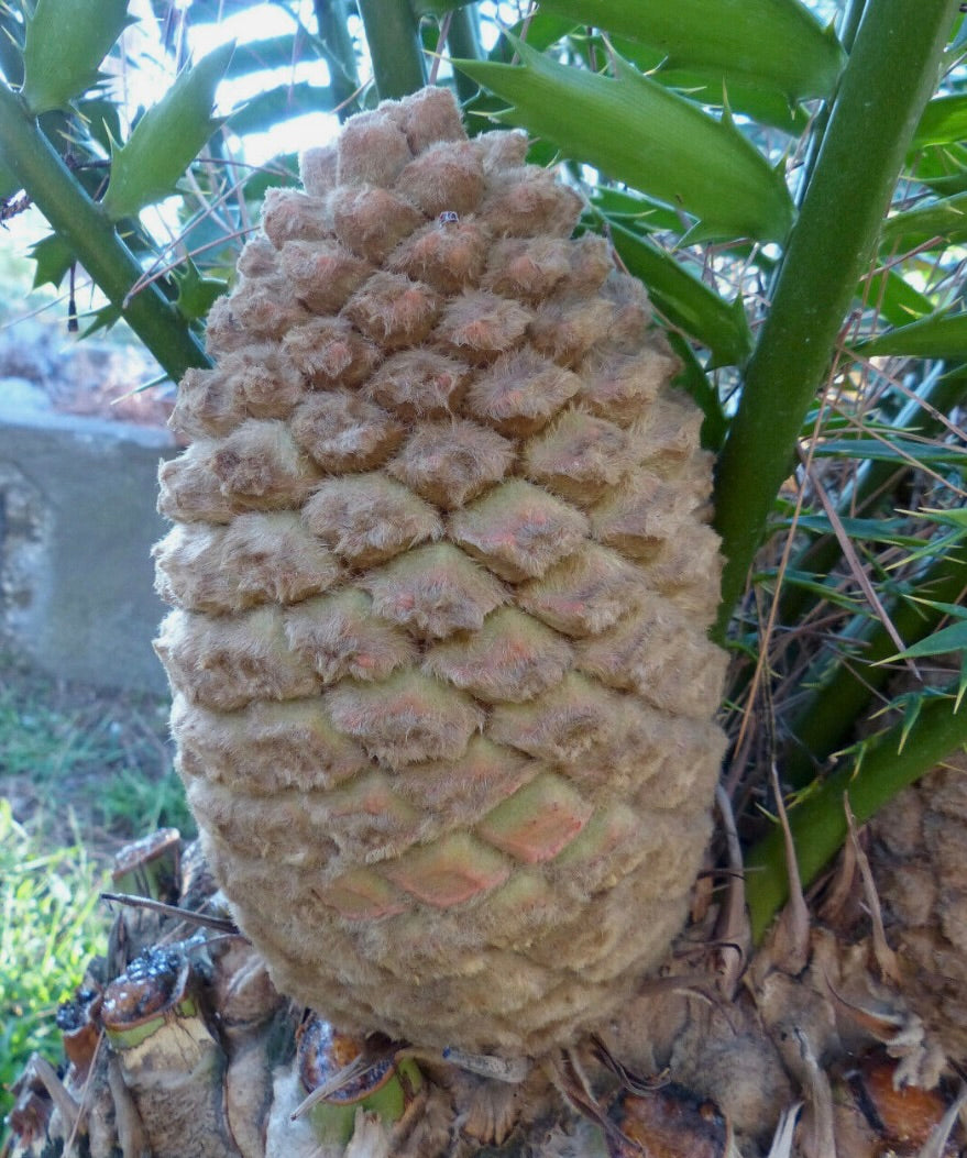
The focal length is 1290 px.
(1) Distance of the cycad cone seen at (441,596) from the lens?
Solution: About 51.0 cm
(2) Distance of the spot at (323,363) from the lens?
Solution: About 52.7 cm
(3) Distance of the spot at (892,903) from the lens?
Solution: About 64.4 cm
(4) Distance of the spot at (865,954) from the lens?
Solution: About 65.3 cm
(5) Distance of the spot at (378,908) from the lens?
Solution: About 54.3 cm
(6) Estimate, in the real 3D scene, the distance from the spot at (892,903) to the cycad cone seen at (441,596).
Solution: About 30.0 cm
